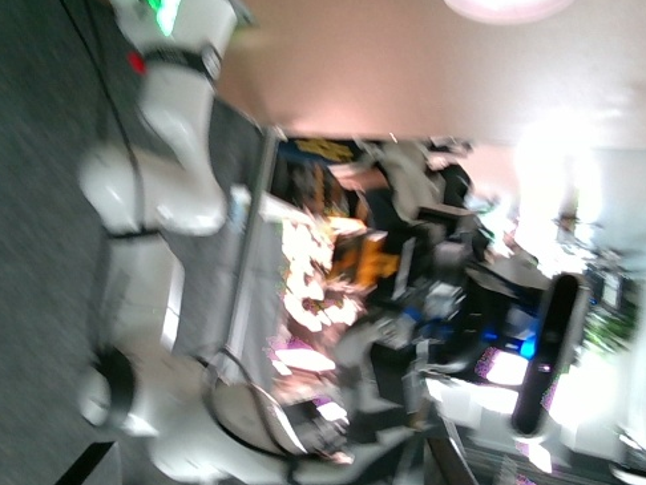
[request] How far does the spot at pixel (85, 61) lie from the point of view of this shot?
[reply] Approximately 997mm
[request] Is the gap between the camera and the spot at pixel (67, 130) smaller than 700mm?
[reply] No
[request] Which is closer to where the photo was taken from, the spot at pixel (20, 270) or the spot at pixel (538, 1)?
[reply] The spot at pixel (538, 1)
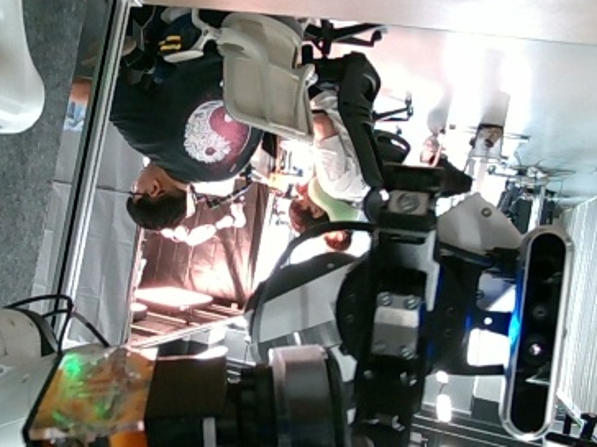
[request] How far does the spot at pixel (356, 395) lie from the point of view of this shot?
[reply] Approximately 314mm
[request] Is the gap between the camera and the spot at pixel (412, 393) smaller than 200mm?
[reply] No
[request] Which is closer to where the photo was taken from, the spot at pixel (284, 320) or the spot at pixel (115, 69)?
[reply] The spot at pixel (284, 320)
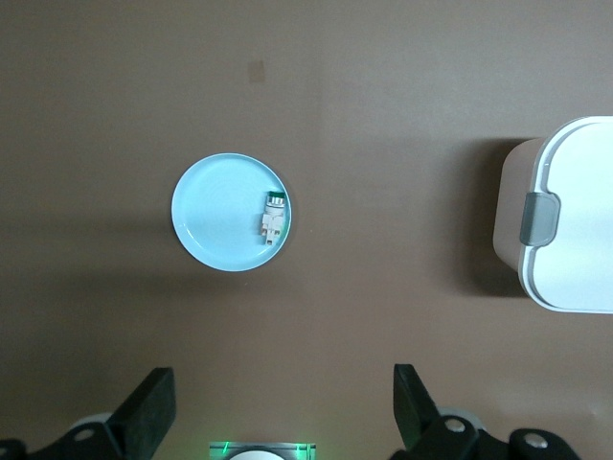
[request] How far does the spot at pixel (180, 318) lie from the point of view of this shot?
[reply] Approximately 630mm
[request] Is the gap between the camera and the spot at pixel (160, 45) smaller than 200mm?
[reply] No
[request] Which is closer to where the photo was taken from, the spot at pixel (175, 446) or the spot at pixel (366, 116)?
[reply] The spot at pixel (366, 116)
